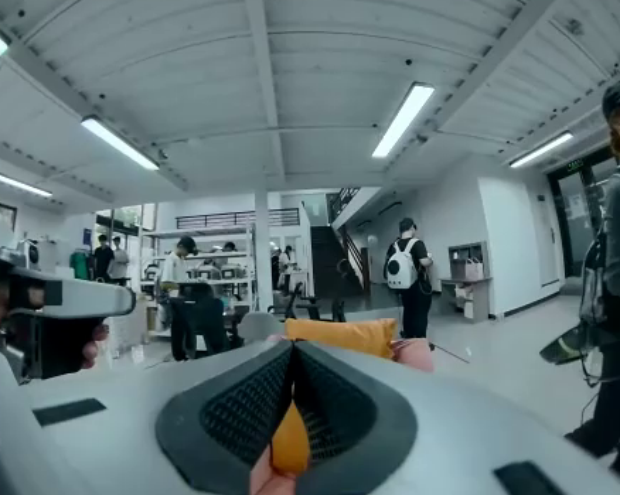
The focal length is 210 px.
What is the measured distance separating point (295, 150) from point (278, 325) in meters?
2.43

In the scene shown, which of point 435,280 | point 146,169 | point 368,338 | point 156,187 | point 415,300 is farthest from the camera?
point 435,280

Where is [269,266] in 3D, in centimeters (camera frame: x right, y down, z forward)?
(-68.9, 33.3, 360.9)

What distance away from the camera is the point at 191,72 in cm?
137.5

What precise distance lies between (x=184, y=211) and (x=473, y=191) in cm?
742.8

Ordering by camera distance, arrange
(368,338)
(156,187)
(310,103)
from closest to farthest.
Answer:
1. (368,338)
2. (310,103)
3. (156,187)

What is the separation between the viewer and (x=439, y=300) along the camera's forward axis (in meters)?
3.99

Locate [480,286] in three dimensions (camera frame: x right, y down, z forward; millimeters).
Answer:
(2788, 663, 2994)

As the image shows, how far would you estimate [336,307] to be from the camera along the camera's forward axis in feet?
7.14

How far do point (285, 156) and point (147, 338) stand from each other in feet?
12.19

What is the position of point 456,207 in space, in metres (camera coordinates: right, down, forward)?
(2.818, -0.740, 3.640)

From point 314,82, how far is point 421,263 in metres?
2.20

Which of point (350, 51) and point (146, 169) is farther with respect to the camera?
point (146, 169)

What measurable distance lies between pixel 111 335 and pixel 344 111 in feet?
13.62

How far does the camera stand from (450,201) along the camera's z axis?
148.33 inches

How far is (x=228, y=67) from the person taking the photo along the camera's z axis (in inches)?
55.33

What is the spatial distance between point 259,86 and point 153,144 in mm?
1747

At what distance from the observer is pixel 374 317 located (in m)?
3.79

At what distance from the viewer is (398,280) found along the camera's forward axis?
2.38 m

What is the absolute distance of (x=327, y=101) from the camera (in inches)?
78.74

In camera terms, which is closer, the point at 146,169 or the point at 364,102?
the point at 364,102

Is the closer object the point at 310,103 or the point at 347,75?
the point at 347,75

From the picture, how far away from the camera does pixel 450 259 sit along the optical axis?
3836mm
